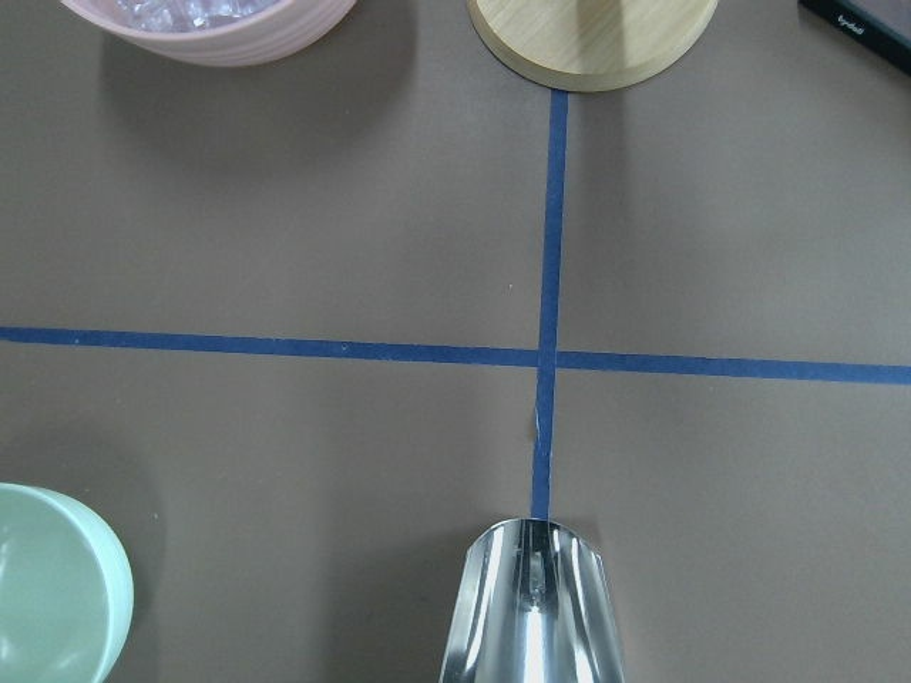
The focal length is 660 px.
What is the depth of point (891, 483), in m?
0.346
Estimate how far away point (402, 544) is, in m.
0.372
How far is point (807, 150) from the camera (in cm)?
36.5
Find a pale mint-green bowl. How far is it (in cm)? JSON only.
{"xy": [64, 565], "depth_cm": 37.9}
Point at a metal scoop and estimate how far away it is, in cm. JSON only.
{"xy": [533, 619], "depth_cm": 34.0}
